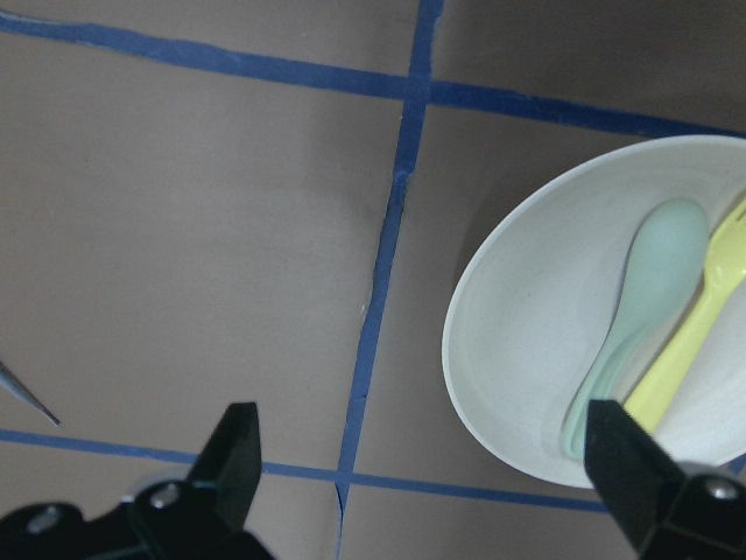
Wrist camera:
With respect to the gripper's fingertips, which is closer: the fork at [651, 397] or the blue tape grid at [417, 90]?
the blue tape grid
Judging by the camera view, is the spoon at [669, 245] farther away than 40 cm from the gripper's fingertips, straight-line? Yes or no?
no
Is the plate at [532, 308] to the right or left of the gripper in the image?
right
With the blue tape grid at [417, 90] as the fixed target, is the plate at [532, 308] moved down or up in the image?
up
